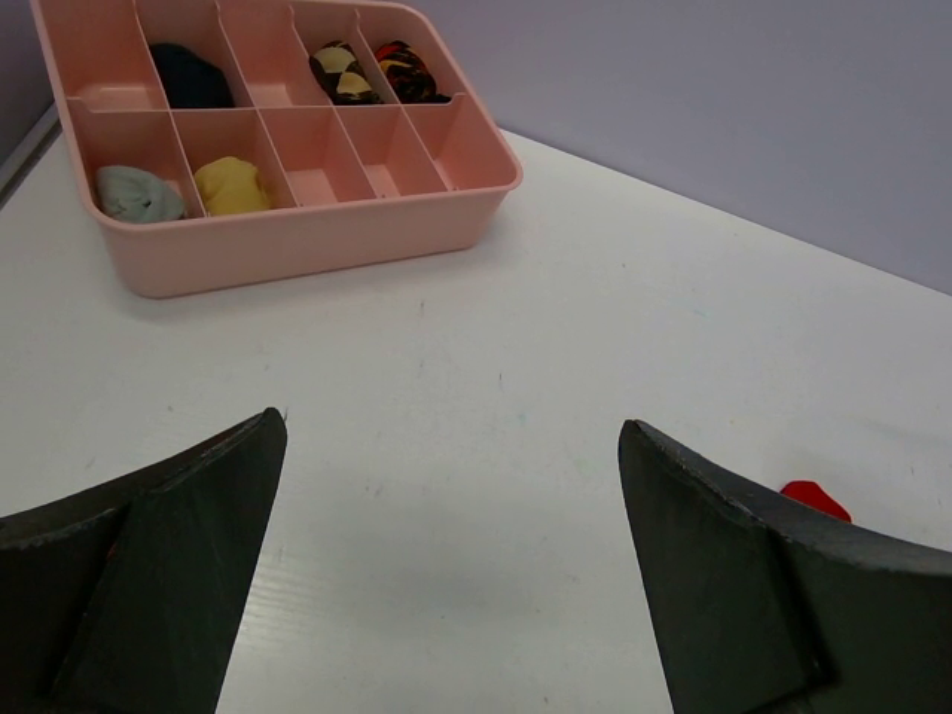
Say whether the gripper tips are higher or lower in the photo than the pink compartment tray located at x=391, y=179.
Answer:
lower
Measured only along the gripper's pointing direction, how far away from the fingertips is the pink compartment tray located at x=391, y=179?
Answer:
15.1 inches
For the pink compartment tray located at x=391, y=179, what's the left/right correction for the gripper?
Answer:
2.9 inches to the left
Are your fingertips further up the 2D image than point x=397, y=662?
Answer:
yes
